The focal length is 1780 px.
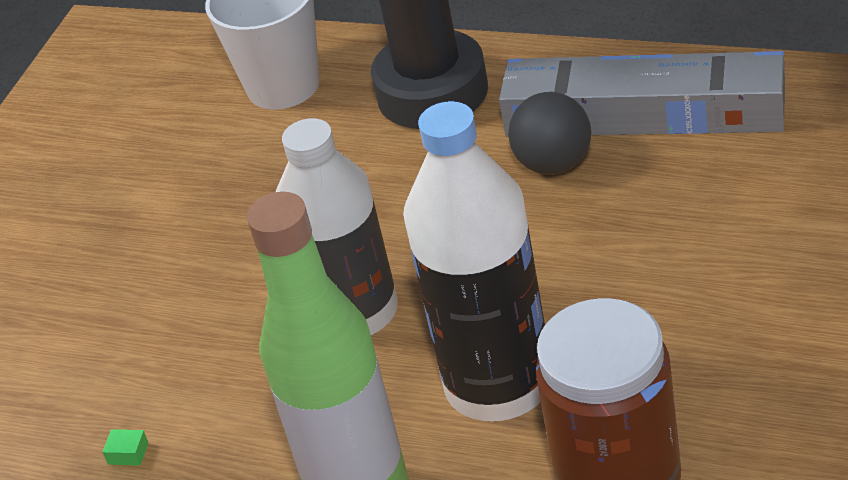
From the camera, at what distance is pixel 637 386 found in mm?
932

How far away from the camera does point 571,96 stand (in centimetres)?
123.3

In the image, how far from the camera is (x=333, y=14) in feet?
9.527

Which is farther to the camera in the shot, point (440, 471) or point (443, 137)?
point (440, 471)

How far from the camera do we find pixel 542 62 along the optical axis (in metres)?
1.266

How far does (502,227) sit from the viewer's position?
98.0 cm

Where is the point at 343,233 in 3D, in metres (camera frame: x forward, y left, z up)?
(1.085, 0.049, 0.004)

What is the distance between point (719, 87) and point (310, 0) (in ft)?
0.990

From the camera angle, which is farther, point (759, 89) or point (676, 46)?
point (676, 46)

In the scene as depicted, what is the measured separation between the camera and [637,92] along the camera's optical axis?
4.016ft

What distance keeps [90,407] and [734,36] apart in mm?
1743

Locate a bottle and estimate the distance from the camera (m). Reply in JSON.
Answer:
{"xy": [474, 270], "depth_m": 0.989}

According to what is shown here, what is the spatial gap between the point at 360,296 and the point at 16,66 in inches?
77.02

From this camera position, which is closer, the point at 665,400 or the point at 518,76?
the point at 665,400

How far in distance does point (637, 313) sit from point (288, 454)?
0.250 m

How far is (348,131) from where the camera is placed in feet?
4.272

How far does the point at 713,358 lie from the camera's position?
3.553 ft

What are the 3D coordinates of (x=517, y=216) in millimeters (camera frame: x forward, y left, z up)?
(987, -52, 13)
